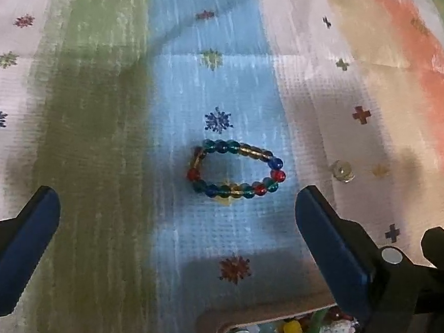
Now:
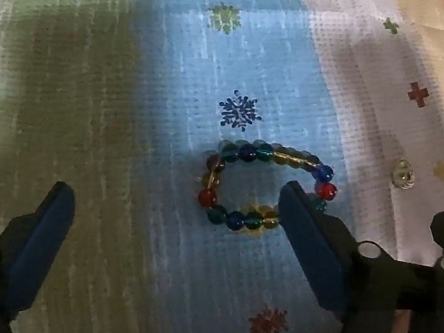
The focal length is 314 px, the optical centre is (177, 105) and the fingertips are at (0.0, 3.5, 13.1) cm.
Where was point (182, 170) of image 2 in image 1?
[177, 157]
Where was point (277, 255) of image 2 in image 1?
[241, 218]
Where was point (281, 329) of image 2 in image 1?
[245, 274]
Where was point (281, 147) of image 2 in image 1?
[246, 145]
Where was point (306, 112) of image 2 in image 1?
[266, 123]
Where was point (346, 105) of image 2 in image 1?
[296, 119]
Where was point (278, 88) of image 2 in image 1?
[246, 107]
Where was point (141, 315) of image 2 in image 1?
[143, 253]
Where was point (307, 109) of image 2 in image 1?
[266, 121]
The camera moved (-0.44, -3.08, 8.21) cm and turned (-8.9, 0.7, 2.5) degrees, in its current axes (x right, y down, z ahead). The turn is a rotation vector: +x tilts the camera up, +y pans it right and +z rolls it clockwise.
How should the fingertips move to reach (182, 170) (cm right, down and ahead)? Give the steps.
In image 1: (177, 157)
Lens distortion: small
Without the rotation = (177, 157) rotated by (8.9, -0.7, -2.5) degrees = (174, 108)
Disparity in y = 108 − 170 = -62 px
Pixels from centre = 108 − 105 = 3 px
Depth = (focal length × move down − pixels from centre × move ahead) ÷ disparity = (314 × (-3.08) − 3 × 8.21) ÷ (-62) = (-967.12 − 24.63) ÷ (-62) = -991.75 ÷ (-62) = 16.0 cm
Right of the camera = (x − centre x) × depth ÷ focal length = (182 − 177) × 16.0 ÷ 314 = 0.3 cm
Down from the camera = (y − centre y) × depth ÷ focal length = (170 − 105) × 16.0 ÷ 314 = 3.3 cm
Offset = (right, down, depth) − fingertips = (0.3, 3.3, 16.0) − (0.0, 3.5, 13.1) = (0.3, -0.2, 2.9) cm
Between the fingers? no
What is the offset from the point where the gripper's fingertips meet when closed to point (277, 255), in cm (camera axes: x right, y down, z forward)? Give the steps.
In image 1: (241, 218)
Lens distortion: too large to triangulate
Depth ≈ 13.9 cm
Right of the camera ≈ 5.0 cm
Down from the camera ≈ 7.6 cm
Offset = (right, down, depth) − fingertips = (5.0, 7.6, 13.9) − (0.0, 3.5, 13.1) = (5.0, 4.1, 0.8) cm
Between the fingers? no
